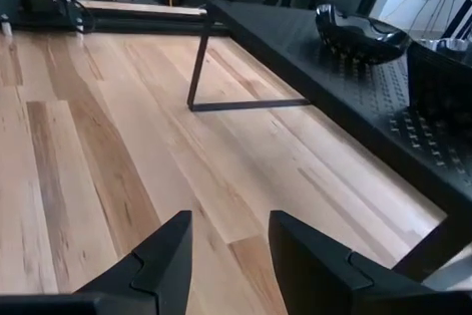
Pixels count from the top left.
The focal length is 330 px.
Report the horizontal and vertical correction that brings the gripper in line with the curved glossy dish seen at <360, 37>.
Pointing the fingers straight at the curved glossy dish seen at <360, 37> calls for a shift of 11.1 cm to the right and 6.4 cm up.
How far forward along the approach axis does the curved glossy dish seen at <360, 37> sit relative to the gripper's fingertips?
Depth-wise, along the approach, the curved glossy dish seen at <360, 37> lies in front of the fingers by 18.3 cm.
